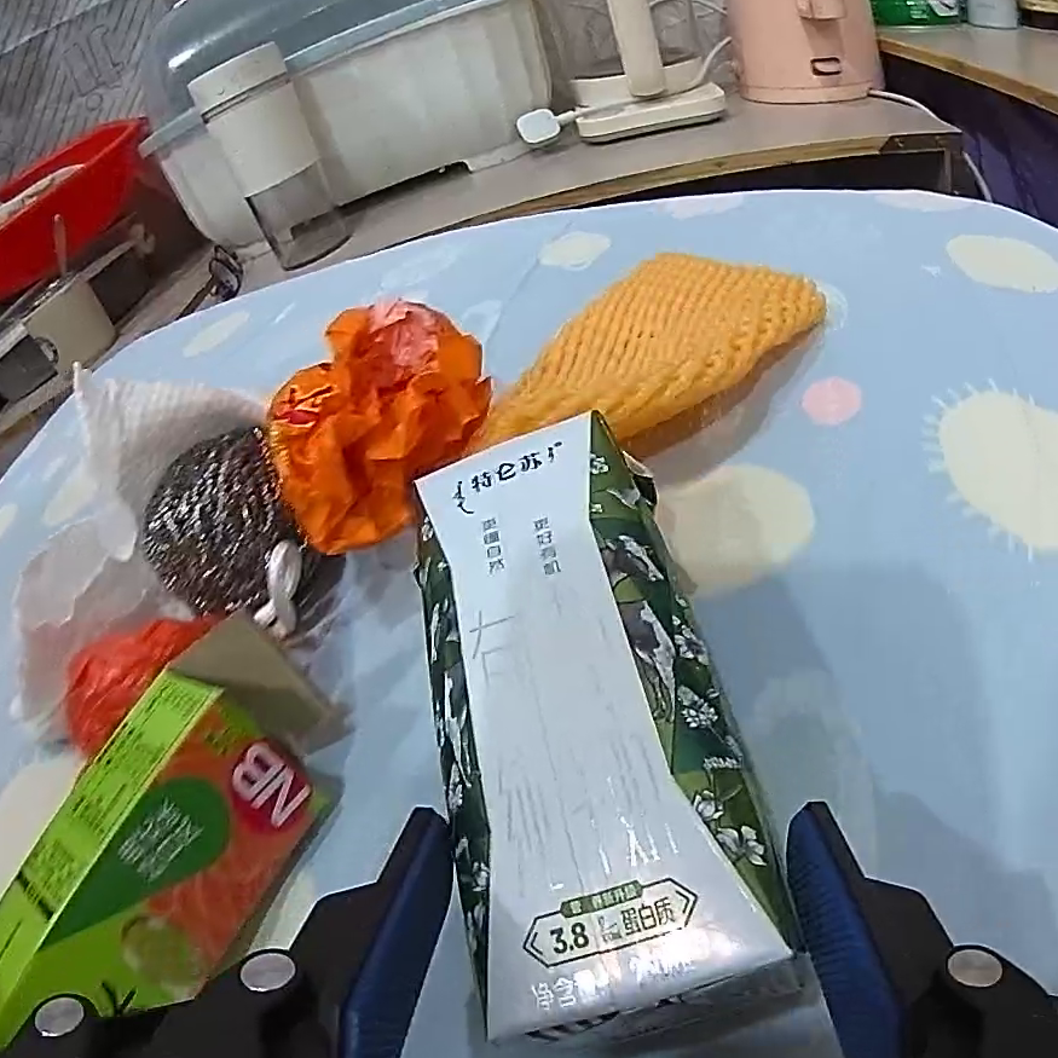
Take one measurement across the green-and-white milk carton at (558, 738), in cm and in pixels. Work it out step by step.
Real span ≈ 4.8 cm
Endpoints: (442, 770), (722, 694)
Span in pixels = sqrt((722 - 442)^2 + (770 - 694)^2) = 290 px
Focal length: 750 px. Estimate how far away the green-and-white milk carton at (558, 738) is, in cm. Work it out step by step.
Depth = focal length * real span / span in pixels = 750 * 4.8 / 290 = 12.4 cm
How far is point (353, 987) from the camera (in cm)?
7.6
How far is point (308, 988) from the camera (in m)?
0.074
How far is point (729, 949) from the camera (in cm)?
9.2
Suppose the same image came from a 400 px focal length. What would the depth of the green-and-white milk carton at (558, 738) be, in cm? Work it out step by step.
Depth = focal length * real span / span in pixels = 400 * 4.8 / 290 = 6.6 cm
